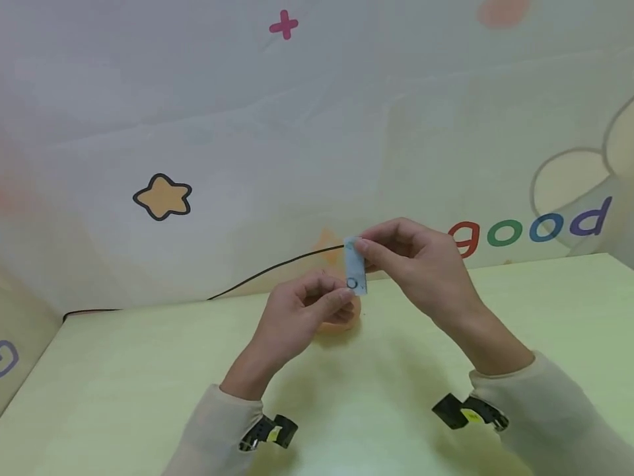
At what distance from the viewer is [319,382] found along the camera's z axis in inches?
18.36

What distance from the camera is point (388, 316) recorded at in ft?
1.868

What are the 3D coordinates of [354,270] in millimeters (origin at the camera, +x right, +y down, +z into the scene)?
(39, 39, 372)

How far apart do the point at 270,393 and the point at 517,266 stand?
19.50 inches

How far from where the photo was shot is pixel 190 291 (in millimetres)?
622

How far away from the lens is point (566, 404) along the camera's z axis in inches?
10.89

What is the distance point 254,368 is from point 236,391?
29mm

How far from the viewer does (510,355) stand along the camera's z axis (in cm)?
29.3

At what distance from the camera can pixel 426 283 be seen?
31.6 centimetres

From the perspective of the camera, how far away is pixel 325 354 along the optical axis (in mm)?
508

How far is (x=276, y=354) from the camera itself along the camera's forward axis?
32.5 centimetres

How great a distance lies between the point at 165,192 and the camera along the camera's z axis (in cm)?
48.8

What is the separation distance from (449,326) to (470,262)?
368 millimetres

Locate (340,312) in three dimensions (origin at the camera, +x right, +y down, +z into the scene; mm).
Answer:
(26, 94, 391)

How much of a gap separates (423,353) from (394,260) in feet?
0.759

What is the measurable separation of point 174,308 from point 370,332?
36.4 cm

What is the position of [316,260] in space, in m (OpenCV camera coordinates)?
(-0.002, 0.043, 0.603)
